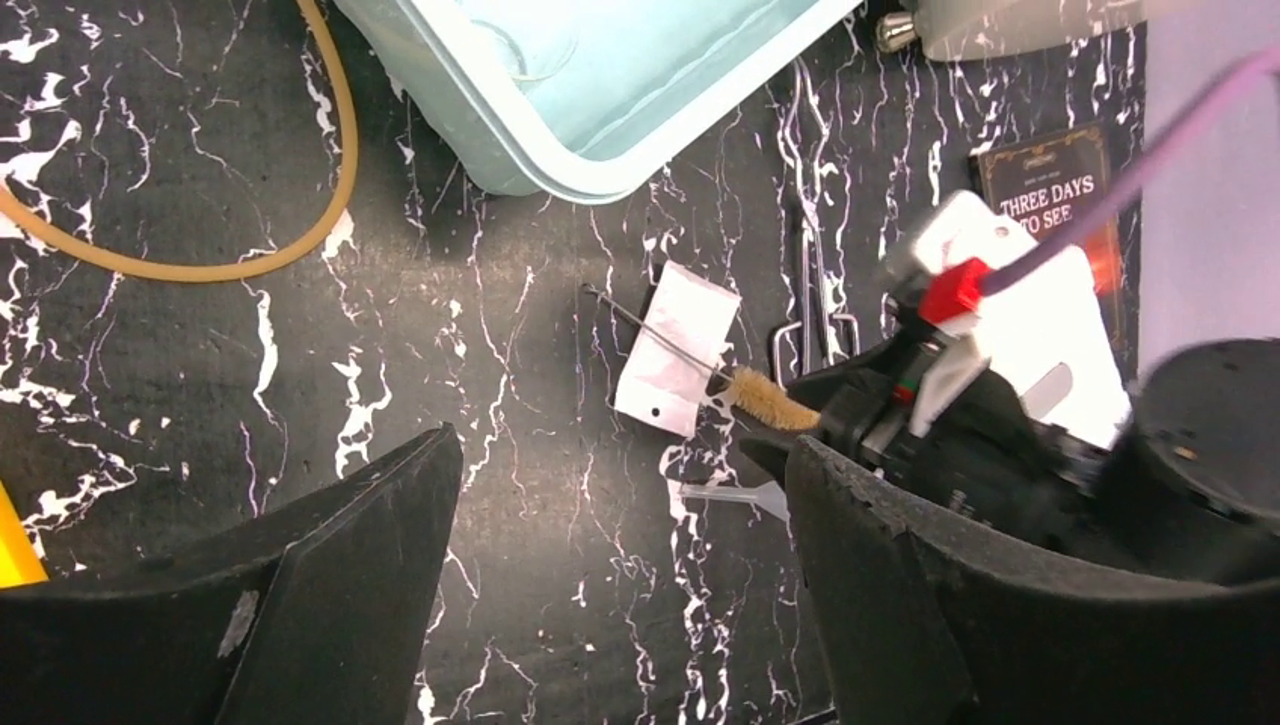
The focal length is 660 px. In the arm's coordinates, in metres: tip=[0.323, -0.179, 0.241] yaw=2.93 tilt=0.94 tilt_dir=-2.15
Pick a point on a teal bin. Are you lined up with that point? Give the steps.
Teal bin: pixel (566, 89)
Going straight down, the gripper lands at: (436, 392)
Gap right in the picture ~ 0.070 m
Gap up in the picture ~ 0.169 m
Picture right, in the arm's axes = (cos(yaw), sin(yaw)) = (cos(2.93), sin(2.93)) = (-0.978, 0.210)
Picture up, in the arm's axes = (-sin(yaw), cos(yaw)) = (-0.210, -0.978)
Move = gap right * picture right + gap up * picture up = 0.070 * (-0.978, 0.210) + 0.169 * (-0.210, -0.978) = (-0.104, -0.151) m
Goal = tip + move = (0.323, -0.179) + (-0.104, -0.151) = (0.219, -0.330) m
Distance to move = sqrt((-0.104)**2 + (-0.151)**2) = 0.183 m
Lined up (within 0.02 m)? 0.183 >= 0.02, so no
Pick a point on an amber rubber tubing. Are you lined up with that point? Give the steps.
Amber rubber tubing: pixel (153, 271)
Going straight down, the gripper lands at: (436, 392)
Gap right in the picture ~ -0.125 m
Gap up in the picture ~ 0.057 m
Picture right, in the arm's axes = (cos(yaw), sin(yaw)) = (cos(2.93), sin(2.93)) = (-0.978, 0.210)
Picture up, in the arm's axes = (-sin(yaw), cos(yaw)) = (-0.210, -0.978)
Move = gap right * picture right + gap up * picture up = -0.125 * (-0.978, 0.210) + 0.057 * (-0.210, -0.978) = (0.110, -0.082) m
Goal = tip + move = (0.323, -0.179) + (0.110, -0.082) = (0.433, -0.261) m
Distance to move = sqrt(0.110**2 + (-0.082)**2) = 0.137 m
Lined up (within 0.02 m)? 0.137 >= 0.02, so no
